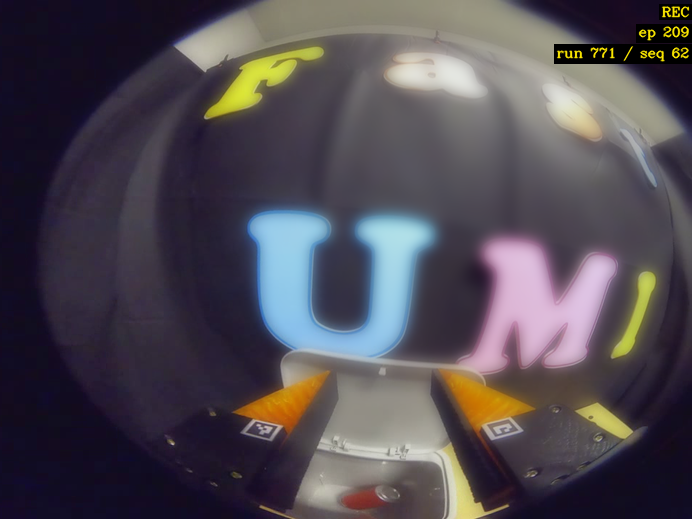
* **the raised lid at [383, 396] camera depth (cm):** 17.6
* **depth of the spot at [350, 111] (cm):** 38.1
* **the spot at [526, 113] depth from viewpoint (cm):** 28.9
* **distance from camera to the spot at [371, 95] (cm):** 37.3
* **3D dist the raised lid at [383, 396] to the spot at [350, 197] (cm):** 34.0
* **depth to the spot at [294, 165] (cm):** 40.6
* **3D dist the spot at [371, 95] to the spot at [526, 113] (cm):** 35.0
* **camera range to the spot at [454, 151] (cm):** 34.1
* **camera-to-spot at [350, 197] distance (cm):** 38.7
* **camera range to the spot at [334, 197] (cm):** 39.3
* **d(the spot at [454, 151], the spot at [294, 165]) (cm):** 30.0
